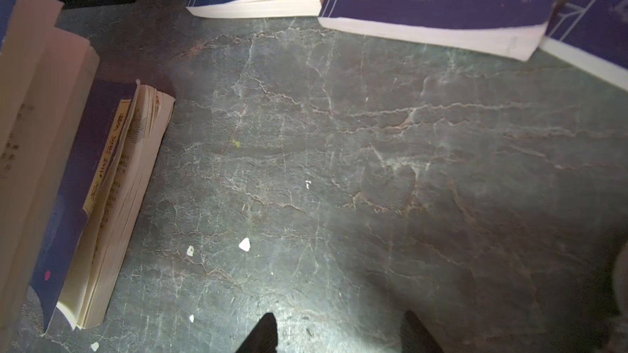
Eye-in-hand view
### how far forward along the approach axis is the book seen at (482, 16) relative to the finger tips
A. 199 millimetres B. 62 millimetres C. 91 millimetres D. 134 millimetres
C.

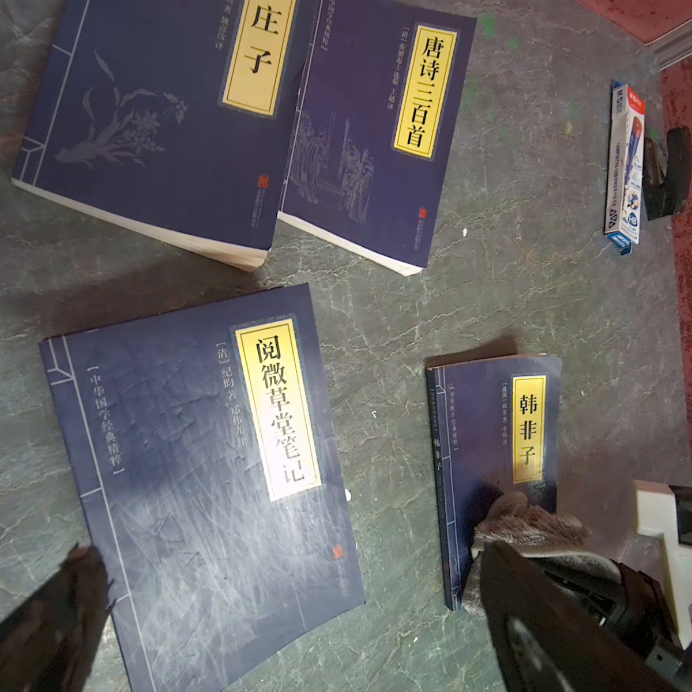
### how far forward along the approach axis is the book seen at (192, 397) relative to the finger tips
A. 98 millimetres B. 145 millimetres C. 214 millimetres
A.

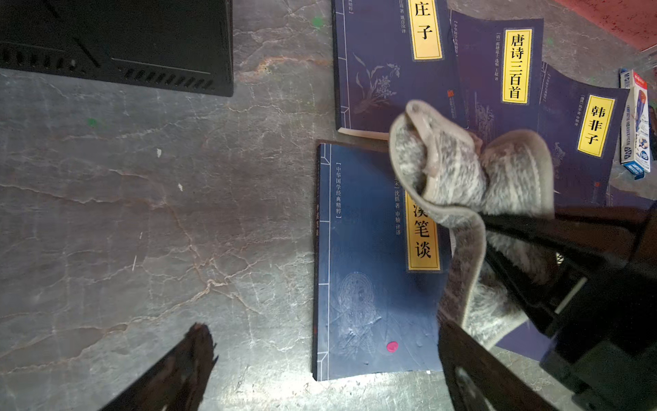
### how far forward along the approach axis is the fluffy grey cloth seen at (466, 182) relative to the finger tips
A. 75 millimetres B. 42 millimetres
A.

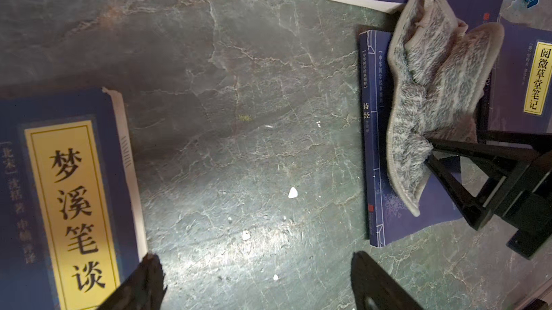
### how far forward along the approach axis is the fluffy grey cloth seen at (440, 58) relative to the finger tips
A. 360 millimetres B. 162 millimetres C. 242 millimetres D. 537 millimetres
B.

